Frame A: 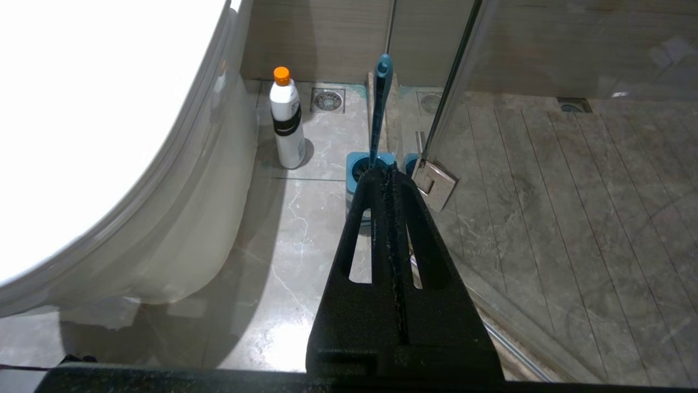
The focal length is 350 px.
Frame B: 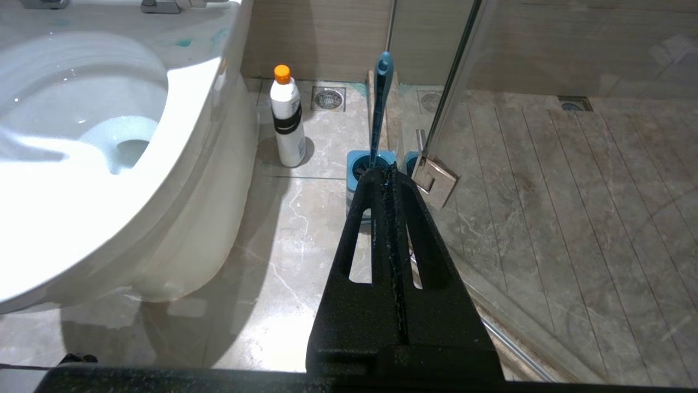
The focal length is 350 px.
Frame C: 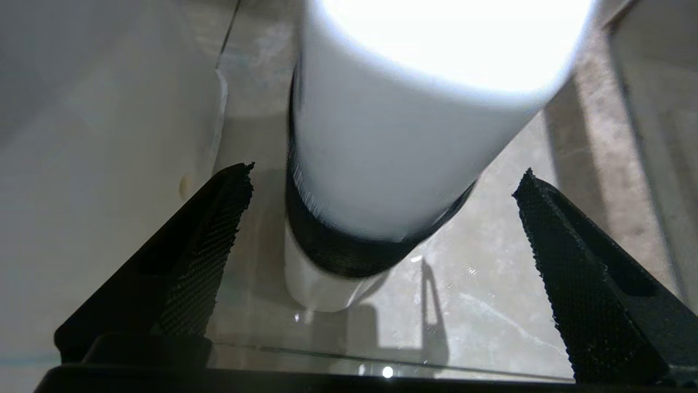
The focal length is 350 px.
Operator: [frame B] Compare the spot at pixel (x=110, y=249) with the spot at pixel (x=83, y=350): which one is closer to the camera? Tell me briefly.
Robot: It's the spot at pixel (x=110, y=249).
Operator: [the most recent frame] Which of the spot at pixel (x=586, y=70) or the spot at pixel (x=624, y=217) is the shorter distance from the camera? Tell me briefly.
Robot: The spot at pixel (x=624, y=217) is nearer the lens.
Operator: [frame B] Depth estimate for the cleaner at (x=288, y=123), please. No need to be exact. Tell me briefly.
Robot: The camera is 70 cm from the cleaner at (x=288, y=123).
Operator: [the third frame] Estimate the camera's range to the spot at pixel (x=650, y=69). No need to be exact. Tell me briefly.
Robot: 25 cm from the camera.
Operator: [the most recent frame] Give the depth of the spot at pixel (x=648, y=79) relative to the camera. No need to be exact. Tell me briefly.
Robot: 25 cm, roughly.
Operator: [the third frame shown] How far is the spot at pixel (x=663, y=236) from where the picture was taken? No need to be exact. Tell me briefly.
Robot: Its depth is about 22 cm.
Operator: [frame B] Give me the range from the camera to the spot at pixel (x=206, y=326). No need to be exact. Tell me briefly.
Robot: Somewhere near 64 cm.
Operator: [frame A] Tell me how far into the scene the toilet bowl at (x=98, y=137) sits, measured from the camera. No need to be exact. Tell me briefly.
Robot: Maybe 36 cm.
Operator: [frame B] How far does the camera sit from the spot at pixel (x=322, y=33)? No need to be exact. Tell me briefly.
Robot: 85 cm from the camera.
